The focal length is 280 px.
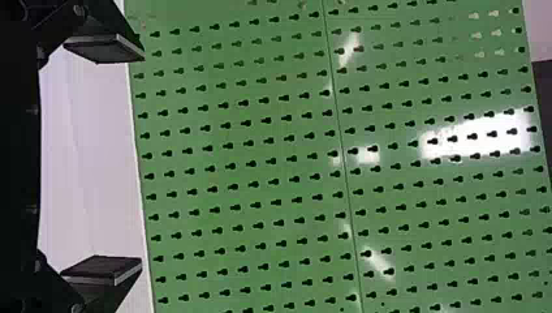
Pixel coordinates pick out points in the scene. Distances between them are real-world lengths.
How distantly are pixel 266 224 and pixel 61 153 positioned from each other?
1.289 feet

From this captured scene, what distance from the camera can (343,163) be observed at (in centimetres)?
62.8

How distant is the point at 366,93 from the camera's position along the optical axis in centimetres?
63.6

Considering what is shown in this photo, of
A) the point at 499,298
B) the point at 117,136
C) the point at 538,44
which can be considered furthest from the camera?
the point at 538,44

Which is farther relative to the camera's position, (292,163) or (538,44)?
(538,44)

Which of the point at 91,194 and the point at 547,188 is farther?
the point at 547,188

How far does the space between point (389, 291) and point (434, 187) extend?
0.252m

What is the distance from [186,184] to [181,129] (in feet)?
0.406

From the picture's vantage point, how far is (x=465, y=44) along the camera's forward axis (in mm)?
642

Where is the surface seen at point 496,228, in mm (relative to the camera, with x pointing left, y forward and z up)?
(-494, 621, -157)

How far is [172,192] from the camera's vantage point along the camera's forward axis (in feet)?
2.088

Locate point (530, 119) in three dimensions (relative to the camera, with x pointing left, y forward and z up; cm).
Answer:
(-58.0, 63.3, 8.9)

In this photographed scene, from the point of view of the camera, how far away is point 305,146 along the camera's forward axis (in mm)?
630

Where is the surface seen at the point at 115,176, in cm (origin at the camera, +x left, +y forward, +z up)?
(30.7, 53.7, -3.5)

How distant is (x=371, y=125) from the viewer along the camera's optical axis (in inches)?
25.09

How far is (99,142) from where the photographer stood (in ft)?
1.644

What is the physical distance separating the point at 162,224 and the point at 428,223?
59.2 centimetres

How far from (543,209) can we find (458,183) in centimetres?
20.6

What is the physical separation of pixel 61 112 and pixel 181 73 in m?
0.286

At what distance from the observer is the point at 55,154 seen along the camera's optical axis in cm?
40.1

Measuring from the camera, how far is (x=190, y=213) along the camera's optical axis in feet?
2.055

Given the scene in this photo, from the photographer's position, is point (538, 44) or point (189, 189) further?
point (538, 44)

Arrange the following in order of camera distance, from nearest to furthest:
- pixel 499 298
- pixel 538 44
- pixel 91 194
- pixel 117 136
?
pixel 91 194, pixel 117 136, pixel 499 298, pixel 538 44
